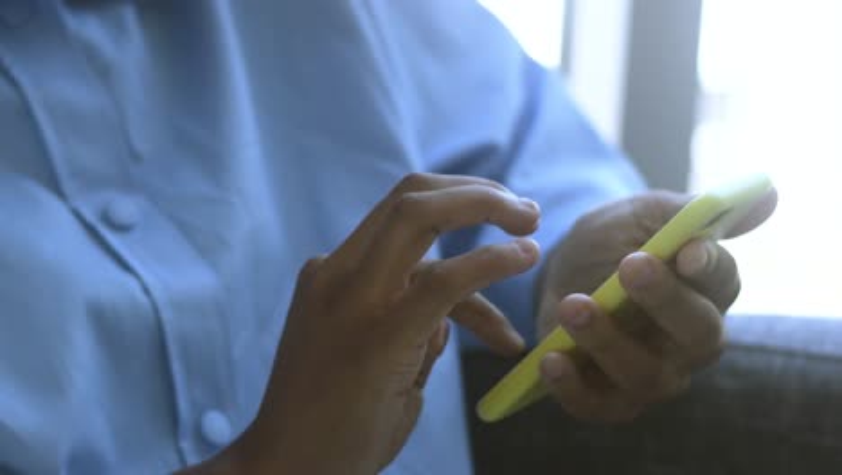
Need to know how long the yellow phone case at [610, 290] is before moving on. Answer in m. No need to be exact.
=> Around 0.14 m, longest side.
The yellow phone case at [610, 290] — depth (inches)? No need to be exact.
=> It's roughly 25 in from the lens.
